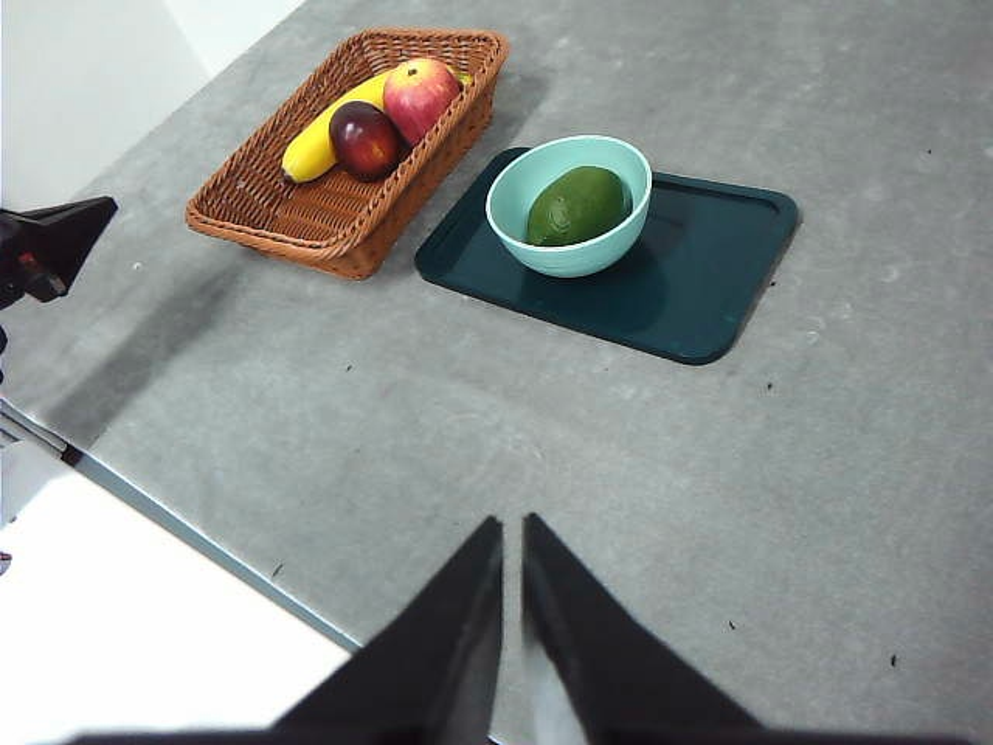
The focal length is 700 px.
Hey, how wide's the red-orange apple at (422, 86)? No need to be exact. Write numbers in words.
seven centimetres
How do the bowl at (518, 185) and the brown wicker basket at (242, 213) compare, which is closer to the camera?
the bowl
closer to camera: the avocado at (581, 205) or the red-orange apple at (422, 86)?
the avocado
